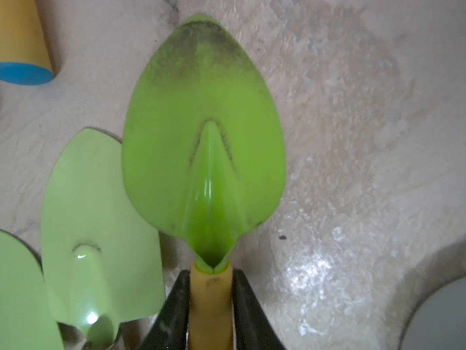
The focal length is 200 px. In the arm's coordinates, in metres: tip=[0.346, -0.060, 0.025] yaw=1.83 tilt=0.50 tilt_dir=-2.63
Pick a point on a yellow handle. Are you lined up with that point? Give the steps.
Yellow handle: pixel (210, 328)
Going straight down, the gripper lands at: (213, 285)
Offset right in the image ≈ 0.002 m
Offset up in the image ≈ -0.005 m
Image right, in the arm's axes = (cos(yaw), sin(yaw)) = (cos(1.83), sin(1.83)) = (-0.256, 0.967)
Image up, in the arm's axes = (-sin(yaw), cos(yaw)) = (-0.967, -0.256)
Move = offset right × image right + offset up × image up = 0.002 × (-0.256, 0.967) + (-0.005) × (-0.967, -0.256) = (0.004, 0.003) m
New position = tip + move = (0.346, -0.060) + (0.004, 0.003) = (0.350, -0.057) m
Length of the move = √(0.004² + 0.003²) = 0.005 m
Lined up (within 0.02 m)? 0.005 < 0.02, so yes
